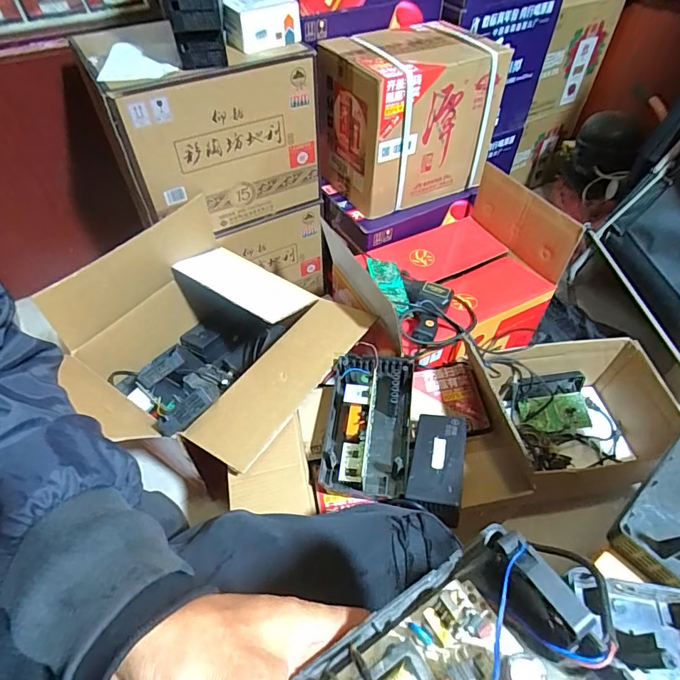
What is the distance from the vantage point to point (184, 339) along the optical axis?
3.284 feet

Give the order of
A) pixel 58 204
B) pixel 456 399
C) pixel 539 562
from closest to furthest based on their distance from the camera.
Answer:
1. pixel 539 562
2. pixel 456 399
3. pixel 58 204

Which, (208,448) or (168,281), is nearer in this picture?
(208,448)

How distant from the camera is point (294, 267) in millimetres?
1165

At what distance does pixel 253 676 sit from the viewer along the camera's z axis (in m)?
0.19

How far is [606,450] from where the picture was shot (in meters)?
0.94

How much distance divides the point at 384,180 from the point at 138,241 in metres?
0.51

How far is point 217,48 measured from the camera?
0.74 meters

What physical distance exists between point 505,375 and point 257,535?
2.291ft

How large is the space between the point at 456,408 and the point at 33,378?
607 millimetres

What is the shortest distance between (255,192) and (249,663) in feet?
2.96

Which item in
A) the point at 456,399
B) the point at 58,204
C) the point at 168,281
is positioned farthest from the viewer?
the point at 58,204

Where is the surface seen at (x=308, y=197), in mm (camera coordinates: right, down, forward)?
(-74, -333, 1033)

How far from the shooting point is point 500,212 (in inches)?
39.10

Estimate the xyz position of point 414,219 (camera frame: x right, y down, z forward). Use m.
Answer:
(0.172, -0.277, 1.022)

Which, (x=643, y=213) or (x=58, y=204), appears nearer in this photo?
(x=643, y=213)

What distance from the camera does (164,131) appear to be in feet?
2.55

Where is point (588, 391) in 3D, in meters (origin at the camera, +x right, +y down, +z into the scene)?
(0.577, 0.120, 1.028)

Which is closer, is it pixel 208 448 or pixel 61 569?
pixel 61 569

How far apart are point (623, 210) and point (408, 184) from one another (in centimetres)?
51.2

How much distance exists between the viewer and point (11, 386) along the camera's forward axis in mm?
278

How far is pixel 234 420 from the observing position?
701 millimetres

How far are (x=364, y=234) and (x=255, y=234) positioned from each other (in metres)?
0.26
